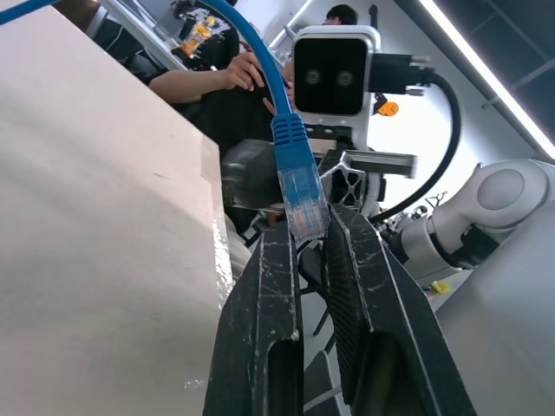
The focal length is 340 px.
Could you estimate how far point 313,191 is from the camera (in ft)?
0.31

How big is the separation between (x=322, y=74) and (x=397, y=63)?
3.9 cm

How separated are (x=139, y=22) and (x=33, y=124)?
4.024ft

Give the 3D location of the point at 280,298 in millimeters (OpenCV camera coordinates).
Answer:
(1, 16, 62)

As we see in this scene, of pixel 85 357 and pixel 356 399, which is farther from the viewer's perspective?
pixel 85 357

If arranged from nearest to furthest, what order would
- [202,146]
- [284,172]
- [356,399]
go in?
[356,399], [284,172], [202,146]

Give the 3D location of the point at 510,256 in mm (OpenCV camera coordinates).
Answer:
(155, 32, 227)

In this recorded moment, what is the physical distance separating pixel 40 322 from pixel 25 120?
20.8 cm

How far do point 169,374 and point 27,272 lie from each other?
0.346ft

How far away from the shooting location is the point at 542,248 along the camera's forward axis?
21.5cm

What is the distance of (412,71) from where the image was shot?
17.8 cm

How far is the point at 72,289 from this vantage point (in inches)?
8.39

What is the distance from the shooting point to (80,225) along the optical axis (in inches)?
10.23

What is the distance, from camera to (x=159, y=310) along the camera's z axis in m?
0.26

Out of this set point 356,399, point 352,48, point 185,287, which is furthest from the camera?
point 185,287

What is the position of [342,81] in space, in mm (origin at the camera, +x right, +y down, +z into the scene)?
(34, -67, 181)

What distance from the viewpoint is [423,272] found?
0.33 m

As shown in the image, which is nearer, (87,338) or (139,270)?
(87,338)

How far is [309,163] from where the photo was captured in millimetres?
98

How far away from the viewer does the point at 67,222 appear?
25.3cm

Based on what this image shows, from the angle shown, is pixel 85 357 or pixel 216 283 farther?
pixel 216 283

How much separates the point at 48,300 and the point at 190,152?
417 millimetres

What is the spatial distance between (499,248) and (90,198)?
0.32 metres
